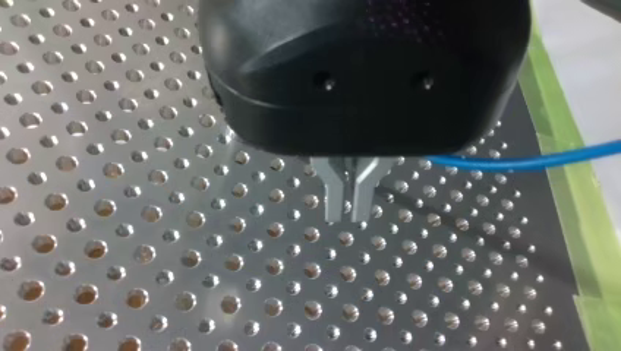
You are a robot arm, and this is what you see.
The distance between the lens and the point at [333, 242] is nine inches.
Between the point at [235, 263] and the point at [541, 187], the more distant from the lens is the point at [541, 187].
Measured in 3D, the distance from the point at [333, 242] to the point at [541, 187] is seven inches.
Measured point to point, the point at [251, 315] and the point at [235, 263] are one inch apart.
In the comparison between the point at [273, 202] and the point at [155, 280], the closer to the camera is the point at [155, 280].
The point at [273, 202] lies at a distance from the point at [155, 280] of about three inches.
